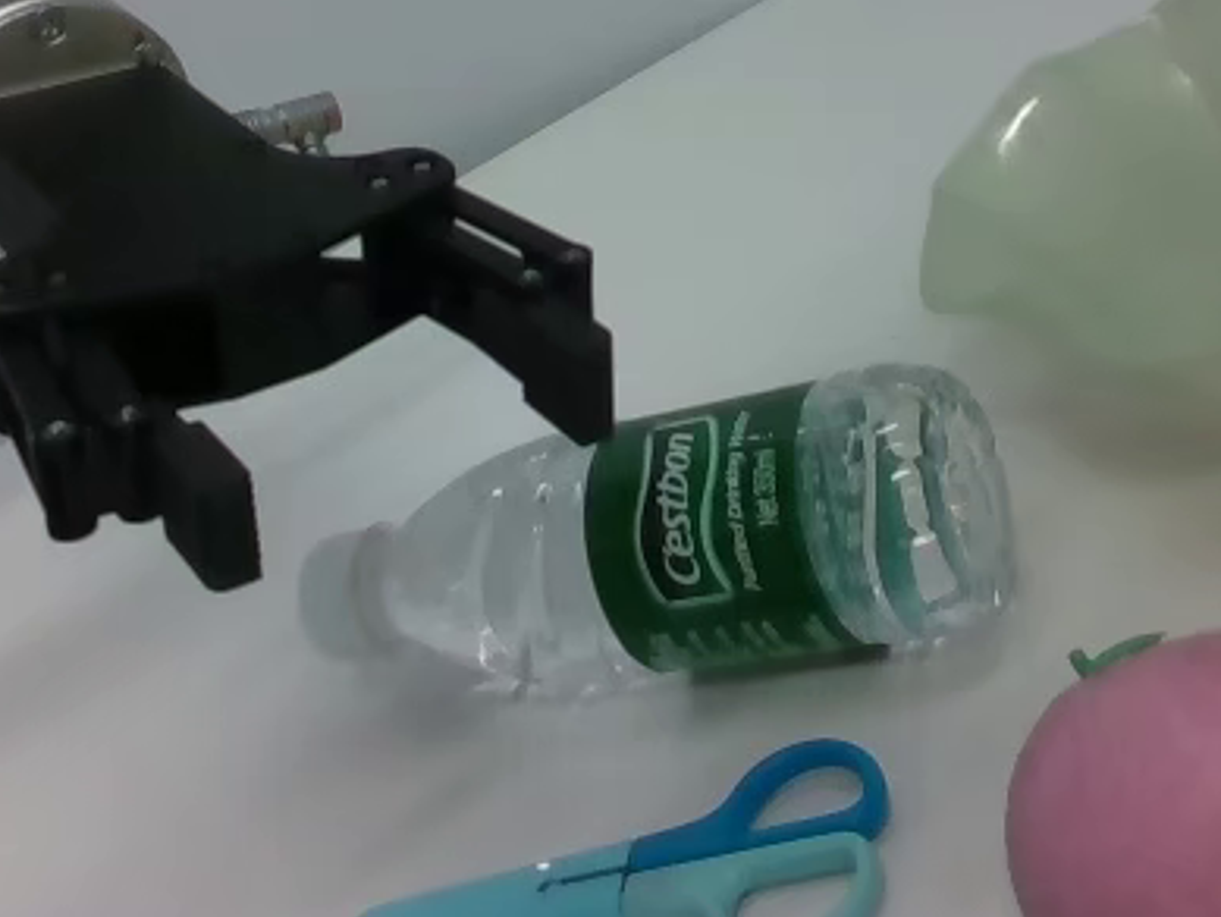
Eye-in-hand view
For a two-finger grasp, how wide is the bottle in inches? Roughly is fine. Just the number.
2
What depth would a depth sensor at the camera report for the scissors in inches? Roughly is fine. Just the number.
15
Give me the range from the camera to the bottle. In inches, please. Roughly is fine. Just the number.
16
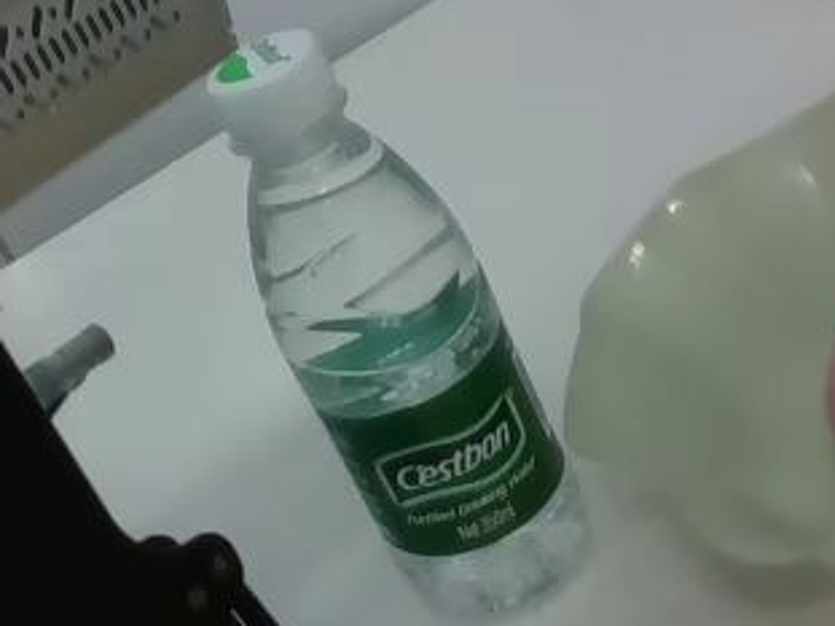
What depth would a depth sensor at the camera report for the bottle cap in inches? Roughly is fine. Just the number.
16
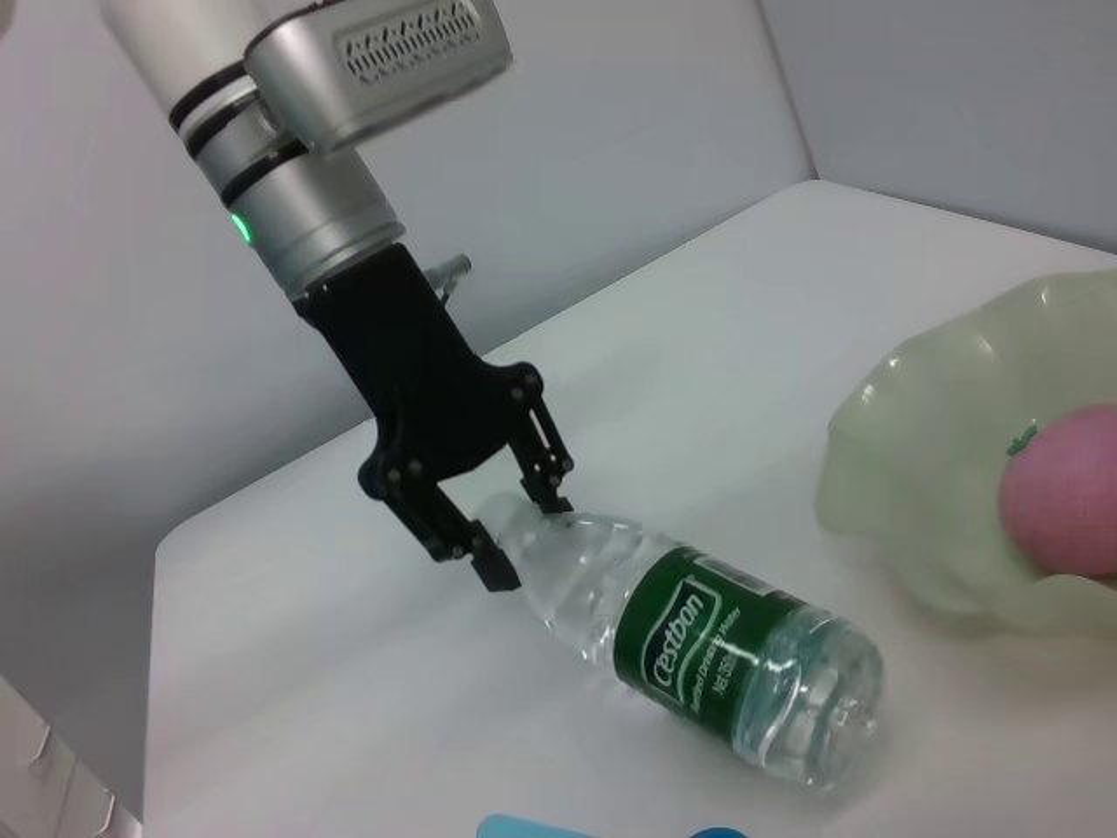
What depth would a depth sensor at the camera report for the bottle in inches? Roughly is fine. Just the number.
14
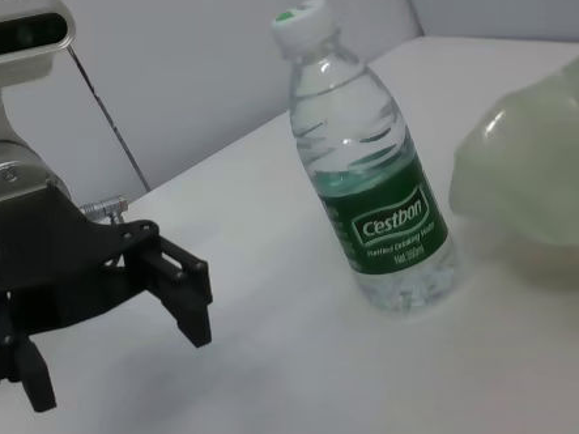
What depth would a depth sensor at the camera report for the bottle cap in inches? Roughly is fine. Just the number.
16
